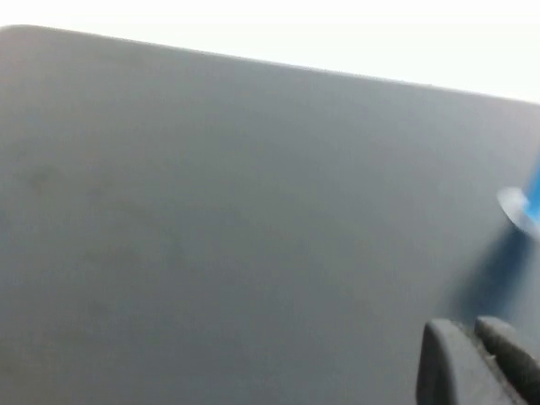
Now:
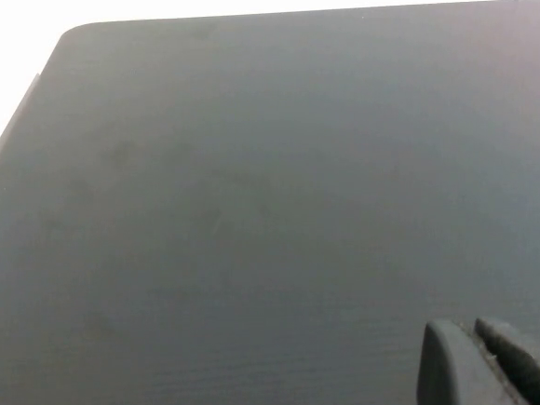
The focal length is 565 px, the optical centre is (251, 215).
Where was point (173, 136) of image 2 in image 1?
[95, 167]
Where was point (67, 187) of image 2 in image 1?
out of view
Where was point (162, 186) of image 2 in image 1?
[78, 220]
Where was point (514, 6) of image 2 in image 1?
[420, 89]
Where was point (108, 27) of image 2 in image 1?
[42, 33]
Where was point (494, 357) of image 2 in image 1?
on the gripper
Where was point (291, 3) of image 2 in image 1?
[226, 44]
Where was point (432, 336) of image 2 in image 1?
on the gripper
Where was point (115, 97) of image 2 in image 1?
[41, 113]
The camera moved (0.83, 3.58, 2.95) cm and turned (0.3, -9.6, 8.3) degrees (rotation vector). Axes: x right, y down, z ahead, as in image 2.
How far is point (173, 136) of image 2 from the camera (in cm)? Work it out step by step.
In image 1: (95, 167)
Lens distortion: small
Without the rotation = (95, 167) rotated by (-0.3, 9.6, -8.3) degrees = (188, 187)
Disparity in y = 187 - 136 = 51 px
Pixels from centre = 187 - 215 = -28 px
Depth = (focal length * move down - pixels from centre * move ahead) / disparity = (565 * 3.58 - (-28) * 2.95) / 51 = (2022.7 - (-82.6)) / 51 = 2105.3 / 51 = 41.3 cm
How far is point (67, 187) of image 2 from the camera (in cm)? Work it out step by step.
In image 1: out of view, so can't triangulate
Depth by eye: about 37.4 cm
